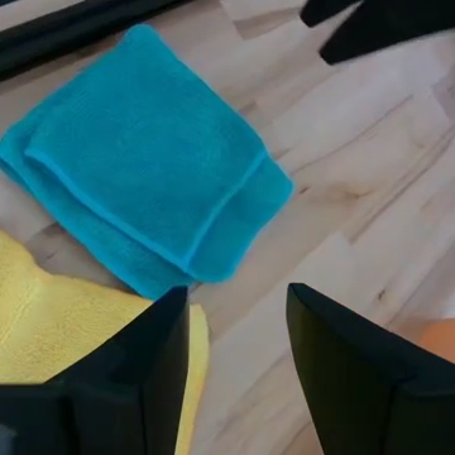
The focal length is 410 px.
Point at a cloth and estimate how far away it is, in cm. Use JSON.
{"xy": [134, 153], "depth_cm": 27.3}
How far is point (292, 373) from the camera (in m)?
0.315
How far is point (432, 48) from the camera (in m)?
0.459
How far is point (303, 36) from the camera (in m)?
0.382
